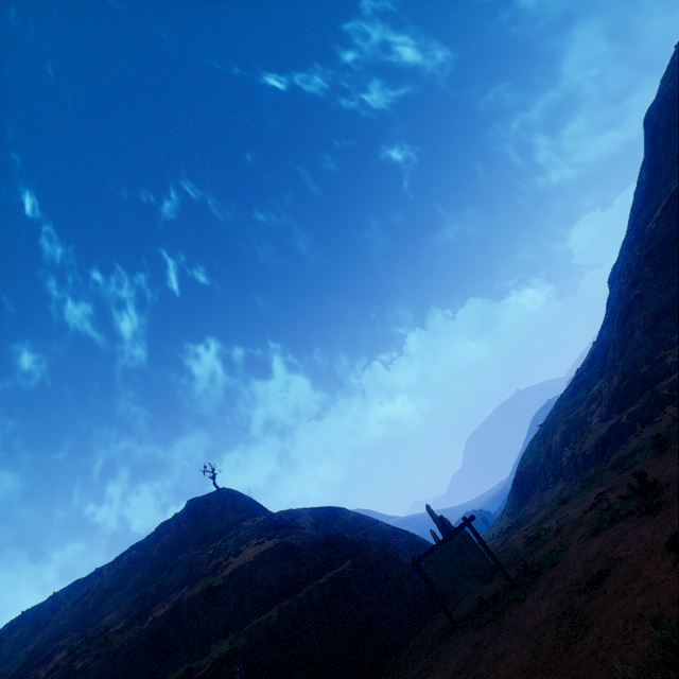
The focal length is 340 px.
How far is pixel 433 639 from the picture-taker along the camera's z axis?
37.3ft

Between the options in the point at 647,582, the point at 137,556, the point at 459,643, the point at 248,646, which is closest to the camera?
the point at 647,582

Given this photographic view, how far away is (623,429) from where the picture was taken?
2075 cm

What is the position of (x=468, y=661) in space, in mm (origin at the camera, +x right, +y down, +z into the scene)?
(2897, 7236, 7629)

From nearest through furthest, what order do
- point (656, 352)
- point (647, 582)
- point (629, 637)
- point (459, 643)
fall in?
point (629, 637) < point (647, 582) < point (459, 643) < point (656, 352)

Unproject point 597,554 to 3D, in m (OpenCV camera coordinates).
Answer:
(6.18, 5.14, 8.12)

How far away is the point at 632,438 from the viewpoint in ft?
63.9

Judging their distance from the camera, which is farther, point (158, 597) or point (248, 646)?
point (158, 597)

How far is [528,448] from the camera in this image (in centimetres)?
5025

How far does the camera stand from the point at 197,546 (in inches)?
1248

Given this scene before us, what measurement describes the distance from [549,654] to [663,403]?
62.3 feet

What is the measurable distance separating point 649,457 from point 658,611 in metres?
14.0

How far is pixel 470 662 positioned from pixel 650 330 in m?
25.7

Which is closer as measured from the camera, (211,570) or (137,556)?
(211,570)

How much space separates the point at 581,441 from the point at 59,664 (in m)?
37.6

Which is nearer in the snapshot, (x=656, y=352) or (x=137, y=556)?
(x=656, y=352)

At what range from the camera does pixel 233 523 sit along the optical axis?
34.8 m

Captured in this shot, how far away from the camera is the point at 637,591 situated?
5219 mm

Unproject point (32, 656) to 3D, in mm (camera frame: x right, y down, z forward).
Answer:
(-22674, 23379, 25062)

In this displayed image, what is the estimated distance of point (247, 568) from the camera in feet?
58.4

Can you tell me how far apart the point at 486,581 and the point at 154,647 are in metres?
15.6

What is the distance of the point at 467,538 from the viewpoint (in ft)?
36.9

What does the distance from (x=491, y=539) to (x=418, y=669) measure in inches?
1045
